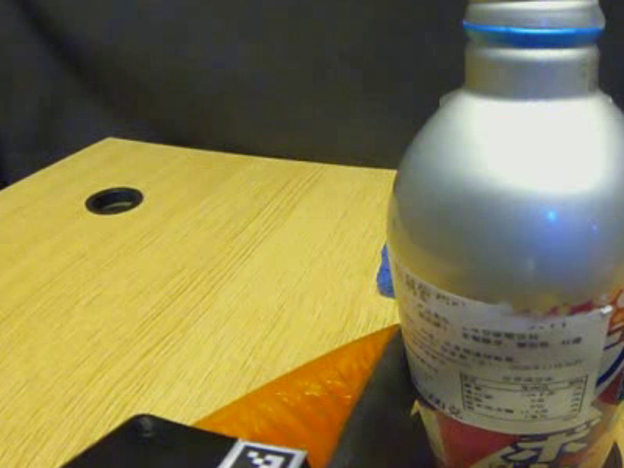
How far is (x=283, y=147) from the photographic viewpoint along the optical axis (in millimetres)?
451

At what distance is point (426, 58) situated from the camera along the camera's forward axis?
13.73 inches

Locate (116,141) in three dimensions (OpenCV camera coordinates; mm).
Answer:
(-226, -97, 528)

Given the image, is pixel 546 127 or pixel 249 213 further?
pixel 249 213

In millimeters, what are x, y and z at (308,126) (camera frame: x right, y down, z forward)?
(-4, -103, 426)

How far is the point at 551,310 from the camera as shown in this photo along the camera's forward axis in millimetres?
81

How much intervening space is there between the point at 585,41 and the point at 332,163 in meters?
0.38

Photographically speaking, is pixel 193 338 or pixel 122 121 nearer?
pixel 193 338

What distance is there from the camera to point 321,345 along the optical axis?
245mm

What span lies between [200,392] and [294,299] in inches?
3.37

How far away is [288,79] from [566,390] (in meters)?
0.37

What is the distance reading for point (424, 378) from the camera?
4.65 inches

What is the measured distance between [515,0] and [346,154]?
365 millimetres

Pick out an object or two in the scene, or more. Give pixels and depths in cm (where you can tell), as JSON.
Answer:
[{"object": "wooden table", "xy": [138, 310], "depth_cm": 27.7}, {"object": "silver water bottle", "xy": [526, 215]}]

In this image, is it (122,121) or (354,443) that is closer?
(354,443)

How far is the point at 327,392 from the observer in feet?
0.40

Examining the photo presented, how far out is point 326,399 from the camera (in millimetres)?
120

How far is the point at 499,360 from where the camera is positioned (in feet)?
0.30
